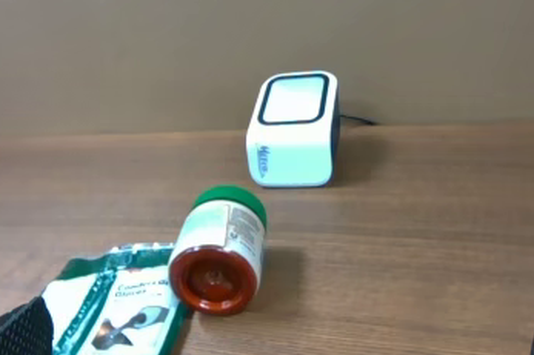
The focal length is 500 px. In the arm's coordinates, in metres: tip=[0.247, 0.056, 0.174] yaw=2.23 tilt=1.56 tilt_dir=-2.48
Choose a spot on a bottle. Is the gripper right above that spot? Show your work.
Bottle: at (216, 257)
Where the gripper would land: below the image
Error right in the image ≈ -0.073 m
Error up in the image ≈ 0.202 m
Image right, in the arm's axes = (cos(yaw), sin(yaw)) = (cos(2.23), sin(2.23)) = (-0.612, 0.790)
Image up, in the arm's axes = (-sin(yaw), cos(yaw)) = (-0.790, -0.612)
Move = error right · image right + error up · image up = -0.073 · (-0.612, 0.790) + 0.202 · (-0.790, -0.612) = (-0.115, -0.181) m
Target = tip + move = (0.247, 0.056) + (-0.115, -0.181) = (0.132, -0.125) m
Length of the move = √((-0.115)² + (-0.181)²) = 0.214 m
Lined up (within 0.02 m)? 0.214 ≥ 0.02, so no
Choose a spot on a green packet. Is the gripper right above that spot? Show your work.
Green packet: at (117, 311)
Where the gripper would land: below the image
Error right in the image ≈ -0.154 m
Error up in the image ≈ 0.203 m
Image right, in the arm's axes = (cos(yaw), sin(yaw)) = (cos(2.23), sin(2.23)) = (-0.612, 0.790)
Image up, in the arm's axes = (-sin(yaw), cos(yaw)) = (-0.790, -0.612)
Move = error right · image right + error up · image up = -0.154 · (-0.612, 0.790) + 0.203 · (-0.790, -0.612) = (-0.066, -0.246) m
Target = tip + move = (0.247, 0.056) + (-0.066, -0.246) = (0.181, -0.190) m
Length of the move = √((-0.066)² + (-0.246)²) = 0.255 m
Lined up (within 0.02 m)? 0.255 ≥ 0.02, so no
